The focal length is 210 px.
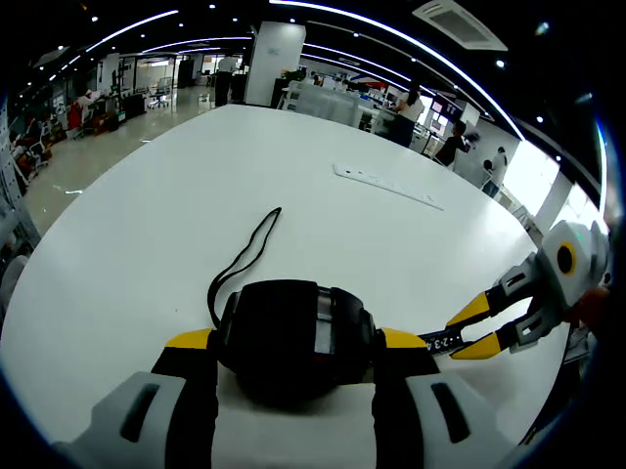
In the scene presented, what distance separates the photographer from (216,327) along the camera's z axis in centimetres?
13.9

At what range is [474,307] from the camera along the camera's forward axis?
0.136m

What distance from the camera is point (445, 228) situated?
1.187 feet

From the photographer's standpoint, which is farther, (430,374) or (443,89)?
(443,89)

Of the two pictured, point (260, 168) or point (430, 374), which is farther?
point (260, 168)

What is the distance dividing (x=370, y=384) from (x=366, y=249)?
0.159 meters

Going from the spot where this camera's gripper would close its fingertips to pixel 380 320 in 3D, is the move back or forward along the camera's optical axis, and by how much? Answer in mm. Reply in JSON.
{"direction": "forward", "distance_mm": 64}

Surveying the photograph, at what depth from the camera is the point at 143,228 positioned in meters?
0.186

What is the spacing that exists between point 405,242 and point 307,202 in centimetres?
15.7

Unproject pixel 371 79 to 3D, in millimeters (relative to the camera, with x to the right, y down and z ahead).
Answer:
(1868, -4522, 4309)

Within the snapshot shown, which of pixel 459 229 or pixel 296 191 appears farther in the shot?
pixel 459 229

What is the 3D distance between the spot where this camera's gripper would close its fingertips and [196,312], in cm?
9.6

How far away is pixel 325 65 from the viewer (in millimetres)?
4249

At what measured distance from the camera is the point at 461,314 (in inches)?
5.68

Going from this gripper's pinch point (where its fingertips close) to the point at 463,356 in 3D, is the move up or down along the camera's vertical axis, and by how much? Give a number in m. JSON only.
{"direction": "down", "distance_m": 0.044}

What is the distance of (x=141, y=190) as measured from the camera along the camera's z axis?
22.8 cm

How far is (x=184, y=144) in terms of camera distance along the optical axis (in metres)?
0.361

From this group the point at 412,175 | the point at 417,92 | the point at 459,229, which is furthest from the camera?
the point at 417,92

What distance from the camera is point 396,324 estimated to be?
0.179 m

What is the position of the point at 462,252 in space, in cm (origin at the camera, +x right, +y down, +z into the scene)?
(30.4, 2.5, 31.4)

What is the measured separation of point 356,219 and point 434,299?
15.7cm

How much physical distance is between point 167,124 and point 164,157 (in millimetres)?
3439

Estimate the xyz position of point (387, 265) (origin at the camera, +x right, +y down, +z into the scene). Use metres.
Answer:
(0.102, 0.031, 0.239)

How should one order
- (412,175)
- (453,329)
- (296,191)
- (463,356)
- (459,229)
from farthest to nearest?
(412,175) > (459,229) > (296,191) > (453,329) > (463,356)

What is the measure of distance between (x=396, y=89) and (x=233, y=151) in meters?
6.217

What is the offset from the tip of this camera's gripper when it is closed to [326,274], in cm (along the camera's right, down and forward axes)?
(1.8, -2.4, 9.2)

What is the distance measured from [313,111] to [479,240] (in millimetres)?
1437
